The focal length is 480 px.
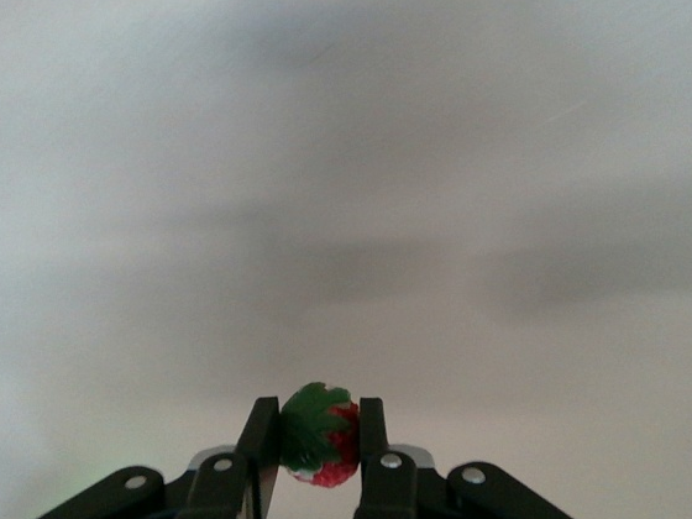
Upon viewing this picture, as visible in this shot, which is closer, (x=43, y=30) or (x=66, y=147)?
(x=43, y=30)

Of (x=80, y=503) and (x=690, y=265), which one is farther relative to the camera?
(x=690, y=265)

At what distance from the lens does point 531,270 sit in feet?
0.744

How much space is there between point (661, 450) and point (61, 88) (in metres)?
0.377

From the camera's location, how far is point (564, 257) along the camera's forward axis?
219 millimetres

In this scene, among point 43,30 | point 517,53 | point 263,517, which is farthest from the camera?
point 43,30

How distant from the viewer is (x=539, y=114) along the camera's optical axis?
0.191m

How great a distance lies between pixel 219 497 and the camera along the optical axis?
0.102 m

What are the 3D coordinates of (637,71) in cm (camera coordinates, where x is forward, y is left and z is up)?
(17.3, -10.8, 7.0)

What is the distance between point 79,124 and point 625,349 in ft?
1.011

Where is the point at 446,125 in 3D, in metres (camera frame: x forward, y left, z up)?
(0.204, -0.043, 0.058)

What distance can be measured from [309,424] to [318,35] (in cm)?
15.5

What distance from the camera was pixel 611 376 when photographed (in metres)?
0.244

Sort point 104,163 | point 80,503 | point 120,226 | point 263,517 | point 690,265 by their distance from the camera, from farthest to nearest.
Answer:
1. point 120,226
2. point 104,163
3. point 690,265
4. point 263,517
5. point 80,503

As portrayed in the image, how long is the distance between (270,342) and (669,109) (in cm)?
23.9

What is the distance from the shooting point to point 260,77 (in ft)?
0.710

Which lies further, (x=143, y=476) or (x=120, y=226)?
(x=120, y=226)

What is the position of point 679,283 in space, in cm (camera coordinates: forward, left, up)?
(21.0, -14.8, -1.1)

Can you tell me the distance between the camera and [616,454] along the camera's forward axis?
0.886 ft

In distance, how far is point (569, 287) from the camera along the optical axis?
0.226 metres

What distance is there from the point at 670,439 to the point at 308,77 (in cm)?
26.3

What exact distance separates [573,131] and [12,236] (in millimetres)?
344

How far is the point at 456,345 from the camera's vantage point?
0.263 m
